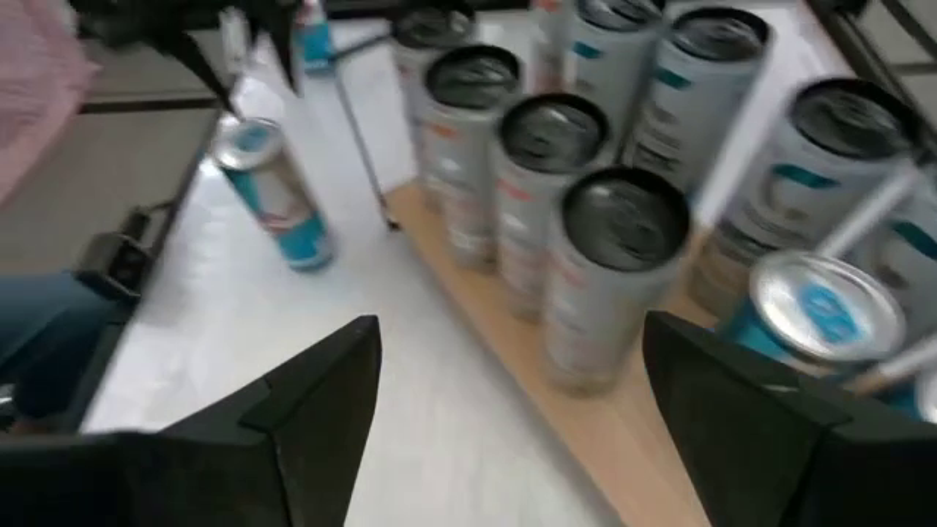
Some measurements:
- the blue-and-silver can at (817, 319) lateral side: Right
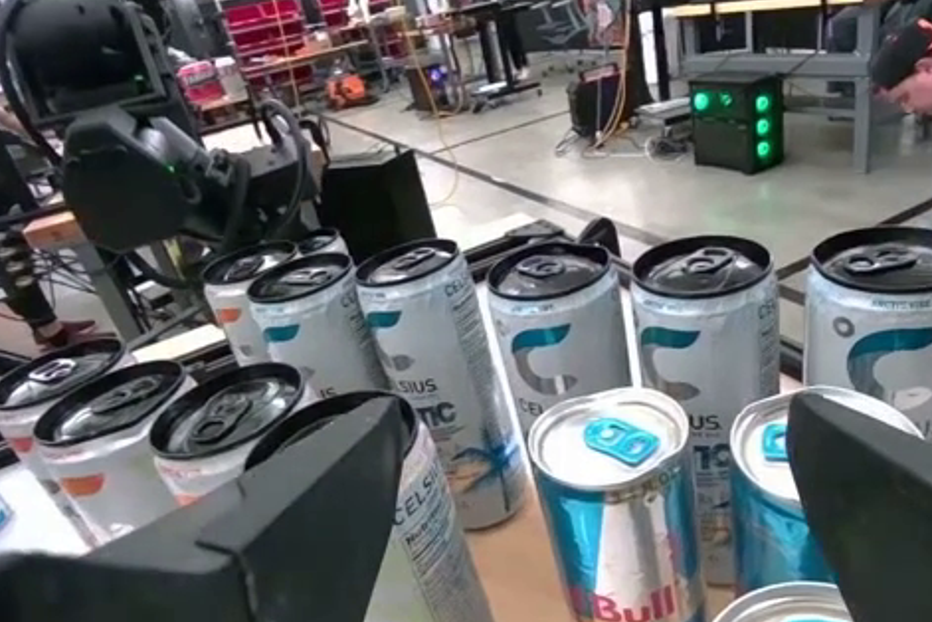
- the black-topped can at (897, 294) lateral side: Right
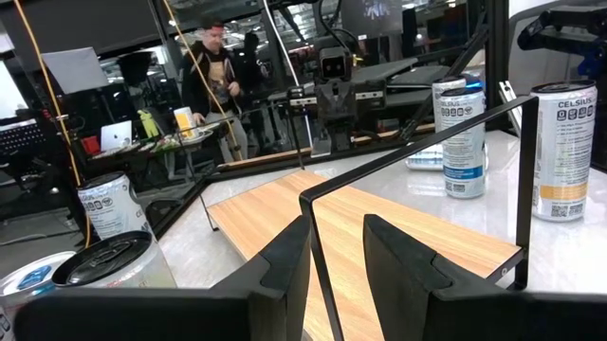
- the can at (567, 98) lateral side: Right
